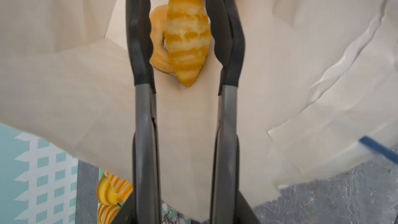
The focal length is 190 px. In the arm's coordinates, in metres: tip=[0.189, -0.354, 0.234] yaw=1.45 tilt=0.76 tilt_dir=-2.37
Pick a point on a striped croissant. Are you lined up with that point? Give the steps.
Striped croissant: at (185, 34)
Where the gripper would land if it went straight down: (183, 204)
Error right in the picture ≈ -0.100 m
Error up in the picture ≈ 0.124 m
Picture right, in the arm's axes = (cos(yaw), sin(yaw)) = (cos(1.45), sin(1.45)) = (0.121, 0.993)
Picture up, in the arm's axes = (-sin(yaw), cos(yaw)) = (-0.993, 0.121)
Move = error right × picture right + error up × picture up = -0.100 × (0.121, 0.993) + 0.124 × (-0.993, 0.121) = (-0.135, -0.084) m
New position = tip + move = (0.189, -0.354) + (-0.135, -0.084) = (0.054, -0.438) m
Distance to move = √((-0.135)² + (-0.084)²) = 0.159 m
Lined up (within 0.02 m)? 0.159 ≥ 0.02, so no
